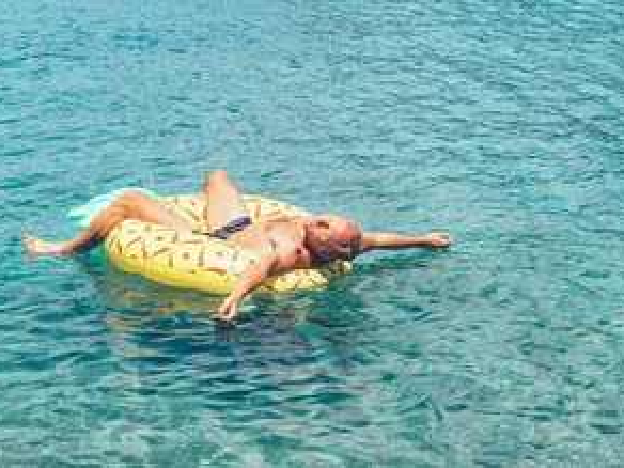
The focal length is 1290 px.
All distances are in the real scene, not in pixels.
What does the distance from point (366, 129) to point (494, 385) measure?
675 centimetres

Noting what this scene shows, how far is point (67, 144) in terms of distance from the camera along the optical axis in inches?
532

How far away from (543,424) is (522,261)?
9.36 feet

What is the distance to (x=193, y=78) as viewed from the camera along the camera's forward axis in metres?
16.8

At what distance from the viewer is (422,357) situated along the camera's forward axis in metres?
7.96

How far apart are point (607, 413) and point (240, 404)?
205 cm

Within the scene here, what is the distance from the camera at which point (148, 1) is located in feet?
74.5

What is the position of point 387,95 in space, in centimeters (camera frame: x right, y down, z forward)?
(91, -167, 1552)

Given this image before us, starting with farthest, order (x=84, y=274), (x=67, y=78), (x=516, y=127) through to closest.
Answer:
(x=67, y=78)
(x=516, y=127)
(x=84, y=274)

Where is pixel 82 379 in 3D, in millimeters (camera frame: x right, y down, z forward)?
(-1321, 840, 7610)

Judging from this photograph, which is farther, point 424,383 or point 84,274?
point 84,274

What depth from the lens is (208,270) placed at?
28.2 feet

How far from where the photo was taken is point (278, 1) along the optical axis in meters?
22.8

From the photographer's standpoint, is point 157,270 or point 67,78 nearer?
point 157,270

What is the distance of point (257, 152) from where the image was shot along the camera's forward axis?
13.2m

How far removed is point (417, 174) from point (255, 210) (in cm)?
276

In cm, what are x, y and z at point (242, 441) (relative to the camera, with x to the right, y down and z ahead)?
(-36, 108, 681)

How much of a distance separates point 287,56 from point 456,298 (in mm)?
9637

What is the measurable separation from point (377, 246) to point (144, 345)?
210 centimetres

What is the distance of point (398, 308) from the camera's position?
344 inches

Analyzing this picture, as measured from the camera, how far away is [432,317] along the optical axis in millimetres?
8619

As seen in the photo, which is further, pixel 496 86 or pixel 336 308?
pixel 496 86

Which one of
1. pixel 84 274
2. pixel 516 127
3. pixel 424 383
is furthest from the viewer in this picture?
pixel 516 127
